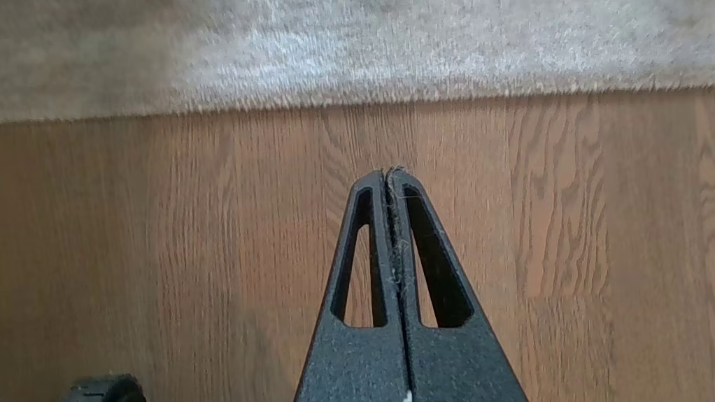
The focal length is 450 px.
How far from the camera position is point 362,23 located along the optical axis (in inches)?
24.23

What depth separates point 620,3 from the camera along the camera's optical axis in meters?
0.614

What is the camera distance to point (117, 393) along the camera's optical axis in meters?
0.536

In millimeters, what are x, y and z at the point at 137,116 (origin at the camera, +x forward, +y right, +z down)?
(619, -307, -118)

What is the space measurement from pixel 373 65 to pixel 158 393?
539 mm

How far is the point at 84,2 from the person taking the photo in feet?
2.038

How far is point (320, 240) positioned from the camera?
0.613 m

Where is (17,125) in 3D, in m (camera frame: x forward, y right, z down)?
(0.624, -0.483, -0.107)

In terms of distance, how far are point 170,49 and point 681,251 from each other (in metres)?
0.748

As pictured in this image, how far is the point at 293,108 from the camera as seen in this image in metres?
0.617

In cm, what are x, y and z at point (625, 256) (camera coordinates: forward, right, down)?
(60.4, 35.8, 7.4)

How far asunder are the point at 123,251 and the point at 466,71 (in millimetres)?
533

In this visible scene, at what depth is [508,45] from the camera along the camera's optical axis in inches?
24.13

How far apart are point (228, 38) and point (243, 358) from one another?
441 millimetres

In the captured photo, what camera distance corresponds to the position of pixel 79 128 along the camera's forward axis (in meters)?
0.624

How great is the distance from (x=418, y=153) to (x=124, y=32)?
0.442 meters

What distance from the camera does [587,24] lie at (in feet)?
2.011

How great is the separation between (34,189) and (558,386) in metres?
0.766
